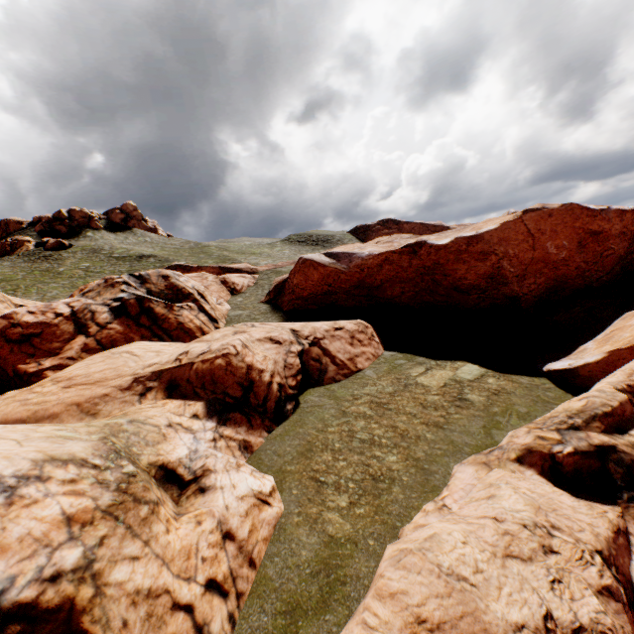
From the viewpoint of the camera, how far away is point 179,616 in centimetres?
720

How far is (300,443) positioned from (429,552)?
7.42 metres

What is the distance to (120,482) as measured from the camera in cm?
791

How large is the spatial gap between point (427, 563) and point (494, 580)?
1.48 metres

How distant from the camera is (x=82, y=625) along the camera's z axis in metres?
5.62

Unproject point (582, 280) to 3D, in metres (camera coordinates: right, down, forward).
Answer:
(23.83, -3.30, 28.51)

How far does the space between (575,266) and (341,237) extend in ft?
165

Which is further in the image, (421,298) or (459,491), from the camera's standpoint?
(421,298)

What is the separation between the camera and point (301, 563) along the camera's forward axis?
9.55 metres

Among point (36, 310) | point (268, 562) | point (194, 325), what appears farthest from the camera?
point (194, 325)

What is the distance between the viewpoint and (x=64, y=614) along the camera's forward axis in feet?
18.1

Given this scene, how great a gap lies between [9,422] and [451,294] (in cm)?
3103

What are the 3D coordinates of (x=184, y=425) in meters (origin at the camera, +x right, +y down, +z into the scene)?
(-5.38, 4.36, 12.83)

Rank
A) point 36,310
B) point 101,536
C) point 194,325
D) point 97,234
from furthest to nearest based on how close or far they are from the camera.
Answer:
point 97,234 > point 194,325 > point 36,310 > point 101,536

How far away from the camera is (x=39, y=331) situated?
1965cm

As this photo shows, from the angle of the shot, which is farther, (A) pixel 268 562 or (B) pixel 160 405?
(B) pixel 160 405

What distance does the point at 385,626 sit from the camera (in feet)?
21.4

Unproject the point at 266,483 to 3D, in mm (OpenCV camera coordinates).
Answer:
(-1900, 6237, 11899)

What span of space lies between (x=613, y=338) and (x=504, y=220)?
12813 mm

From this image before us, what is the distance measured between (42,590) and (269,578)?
5.75 m

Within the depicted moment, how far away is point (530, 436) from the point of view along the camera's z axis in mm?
11501

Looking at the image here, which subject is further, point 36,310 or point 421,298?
point 421,298

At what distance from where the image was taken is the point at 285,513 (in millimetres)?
11012
